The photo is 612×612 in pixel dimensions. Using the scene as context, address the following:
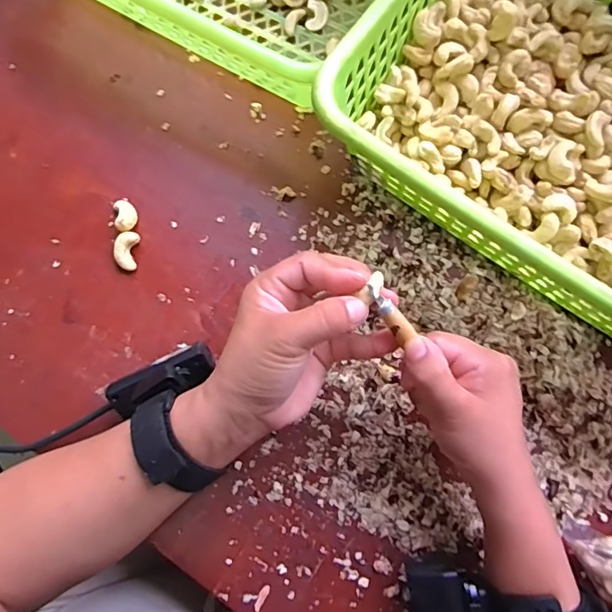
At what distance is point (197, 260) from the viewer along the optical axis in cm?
37.6

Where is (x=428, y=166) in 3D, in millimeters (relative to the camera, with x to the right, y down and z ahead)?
(92, -104, 363)

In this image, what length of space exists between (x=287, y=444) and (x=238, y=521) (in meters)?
0.06

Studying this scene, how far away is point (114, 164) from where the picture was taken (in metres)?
0.40

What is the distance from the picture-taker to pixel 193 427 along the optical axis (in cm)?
27.5

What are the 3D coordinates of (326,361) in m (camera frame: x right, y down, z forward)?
(0.013, 0.035, 0.303)

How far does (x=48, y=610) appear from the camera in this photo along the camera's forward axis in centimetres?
36.9

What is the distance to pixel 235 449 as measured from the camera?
29.3 centimetres

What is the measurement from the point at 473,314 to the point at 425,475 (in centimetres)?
12.3

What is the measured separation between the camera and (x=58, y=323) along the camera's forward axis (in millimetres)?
361

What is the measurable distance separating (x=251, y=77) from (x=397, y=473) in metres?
0.33

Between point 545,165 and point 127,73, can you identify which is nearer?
point 545,165

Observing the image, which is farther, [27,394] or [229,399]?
[27,394]

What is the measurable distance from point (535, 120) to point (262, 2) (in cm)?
25.5

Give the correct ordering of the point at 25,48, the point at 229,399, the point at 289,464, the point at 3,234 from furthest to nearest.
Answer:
the point at 25,48, the point at 3,234, the point at 289,464, the point at 229,399

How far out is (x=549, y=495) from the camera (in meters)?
0.34

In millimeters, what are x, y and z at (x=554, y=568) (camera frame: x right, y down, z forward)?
(136, 143, 266)

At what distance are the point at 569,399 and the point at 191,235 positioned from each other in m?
0.30

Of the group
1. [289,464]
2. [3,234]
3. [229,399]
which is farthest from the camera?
[3,234]

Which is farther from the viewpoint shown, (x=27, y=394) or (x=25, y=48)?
(x=25, y=48)

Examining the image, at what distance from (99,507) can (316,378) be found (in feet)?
0.47

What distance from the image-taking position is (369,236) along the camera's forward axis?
1.262 ft

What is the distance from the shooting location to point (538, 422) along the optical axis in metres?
0.35
